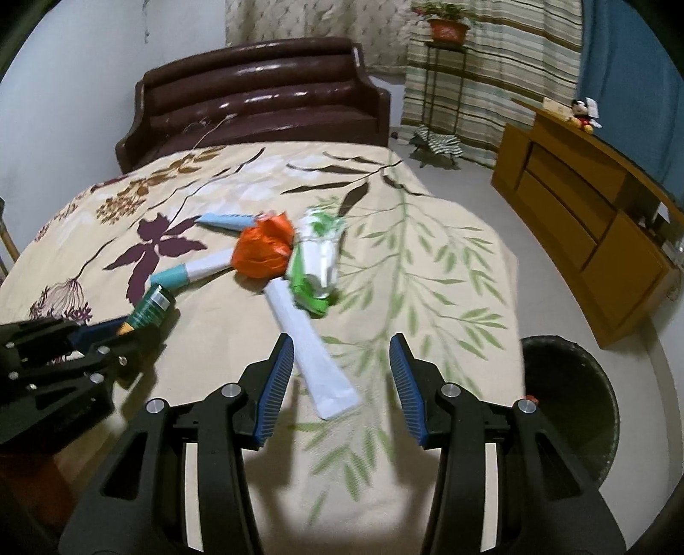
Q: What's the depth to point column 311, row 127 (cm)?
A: 147.1cm
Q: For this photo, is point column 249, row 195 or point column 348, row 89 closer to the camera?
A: Point column 249, row 195
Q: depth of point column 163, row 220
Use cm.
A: 24.7cm
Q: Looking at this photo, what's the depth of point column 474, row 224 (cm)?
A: 23.7cm
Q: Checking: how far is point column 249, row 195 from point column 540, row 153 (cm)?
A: 152.2cm
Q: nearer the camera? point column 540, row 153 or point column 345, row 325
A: Point column 345, row 325
